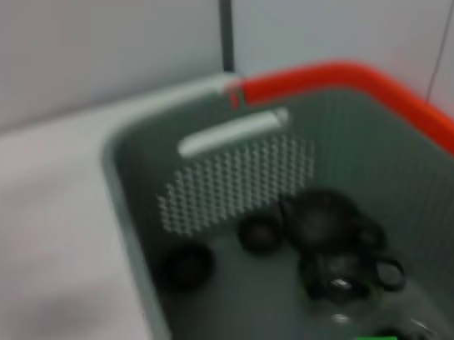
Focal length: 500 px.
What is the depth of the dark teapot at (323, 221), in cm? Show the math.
Actual span ≈ 8.9 cm
Endpoints: (283, 224), (368, 218)
Span in the image = √((368 − 283)² + (224 − 218)²) = 85 px
Distance from the camera = focal length × actual span ÷ span in the image = 500 × 8.9 ÷ 85 = 52.4 cm
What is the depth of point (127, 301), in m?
0.499
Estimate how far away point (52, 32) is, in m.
0.640
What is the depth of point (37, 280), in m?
0.519
